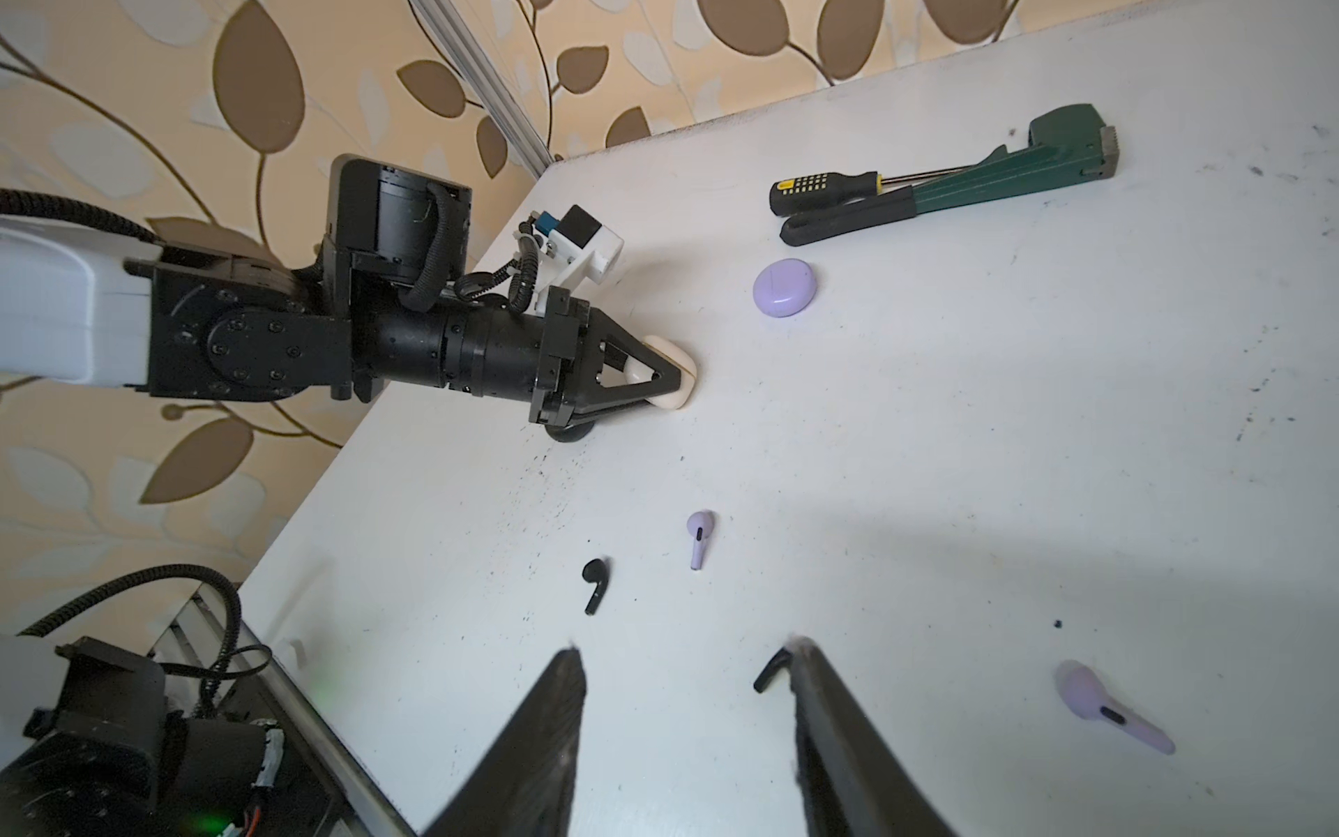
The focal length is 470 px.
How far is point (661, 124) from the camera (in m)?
0.69
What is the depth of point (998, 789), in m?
0.19
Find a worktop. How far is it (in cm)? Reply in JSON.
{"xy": [1015, 434], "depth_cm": 25.3}
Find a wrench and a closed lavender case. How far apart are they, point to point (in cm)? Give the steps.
Wrench: pixel (1015, 166), depth ~ 33.1 cm
Closed lavender case: pixel (785, 288), depth ~ 36.1 cm
Offset in the image plane ~ 17.2 cm
Depth offset = 36.1 - 33.1 = 3.0 cm
Straight-line distance = sqrt(offset in the image plane**2 + depth offset**2) = sqrt(17.2**2 + 3.0**2) = 17.5 cm
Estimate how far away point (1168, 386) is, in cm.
23.3
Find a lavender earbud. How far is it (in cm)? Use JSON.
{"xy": [699, 538], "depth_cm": 28.8}
